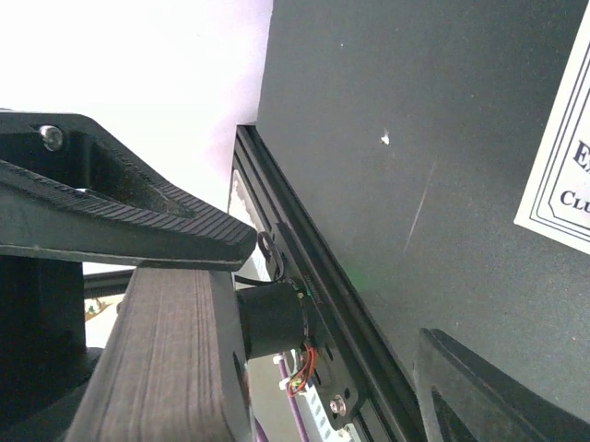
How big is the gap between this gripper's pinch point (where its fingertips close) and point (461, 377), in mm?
40

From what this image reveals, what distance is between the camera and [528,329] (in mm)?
150

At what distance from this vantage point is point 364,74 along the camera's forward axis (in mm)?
243

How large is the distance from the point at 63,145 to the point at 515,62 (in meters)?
0.171

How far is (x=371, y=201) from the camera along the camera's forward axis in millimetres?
247

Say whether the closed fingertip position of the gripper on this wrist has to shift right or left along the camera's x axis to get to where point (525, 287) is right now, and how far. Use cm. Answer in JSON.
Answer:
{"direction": "right", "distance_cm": 9.5}

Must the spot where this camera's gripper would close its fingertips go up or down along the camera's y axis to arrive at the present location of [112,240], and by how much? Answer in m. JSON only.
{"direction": "up", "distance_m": 0.030}

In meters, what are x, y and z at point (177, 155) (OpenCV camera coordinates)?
(-0.173, -0.102, 0.549)

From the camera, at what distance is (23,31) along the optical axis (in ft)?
1.287

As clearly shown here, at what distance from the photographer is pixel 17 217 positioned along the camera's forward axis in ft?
0.224

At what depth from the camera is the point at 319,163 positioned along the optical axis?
31.3 centimetres

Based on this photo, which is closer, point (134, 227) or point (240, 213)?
point (134, 227)

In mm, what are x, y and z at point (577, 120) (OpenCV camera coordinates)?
(89, -32, 111)

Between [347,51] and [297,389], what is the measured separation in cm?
29.0

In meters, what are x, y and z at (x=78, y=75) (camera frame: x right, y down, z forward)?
(-0.259, -0.180, 0.435)

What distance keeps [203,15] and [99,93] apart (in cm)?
16.5

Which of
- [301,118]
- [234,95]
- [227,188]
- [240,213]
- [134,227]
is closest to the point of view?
[134,227]

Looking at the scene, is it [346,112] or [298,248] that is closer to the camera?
[346,112]

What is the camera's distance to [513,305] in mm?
155

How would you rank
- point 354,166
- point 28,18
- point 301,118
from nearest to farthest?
point 354,166 < point 301,118 < point 28,18

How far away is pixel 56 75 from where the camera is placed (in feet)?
1.406

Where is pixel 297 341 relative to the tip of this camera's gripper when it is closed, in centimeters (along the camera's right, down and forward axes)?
(0.3, 7.3, 22.6)

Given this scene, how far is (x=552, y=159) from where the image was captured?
0.387ft

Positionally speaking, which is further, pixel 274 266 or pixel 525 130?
pixel 274 266

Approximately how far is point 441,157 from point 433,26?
6.7cm

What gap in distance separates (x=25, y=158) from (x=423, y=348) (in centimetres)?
12.1
